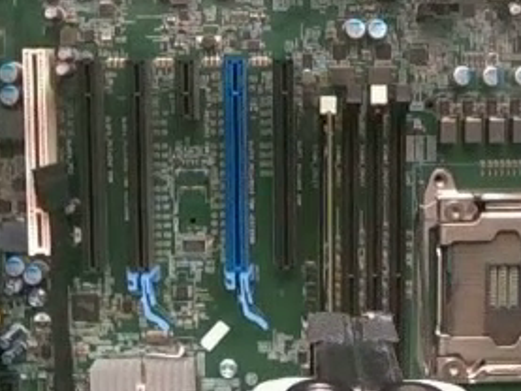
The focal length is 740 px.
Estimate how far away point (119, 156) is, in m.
0.321
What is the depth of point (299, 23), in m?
0.319
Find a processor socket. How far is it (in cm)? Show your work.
Position in the image: (503, 265)
Edge pixels: (504, 379), (506, 191)
Apparent size = sqrt((506 - 504)**2 + (379 - 191)**2) = 188 px
Physical size ~ 8.4 cm
Distance from the camera = focal length * physical size / apparent size = 740 * 8.4 / 188 = 33.1 cm
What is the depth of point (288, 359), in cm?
32.8
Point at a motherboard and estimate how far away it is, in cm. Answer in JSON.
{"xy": [437, 143], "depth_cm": 32.4}
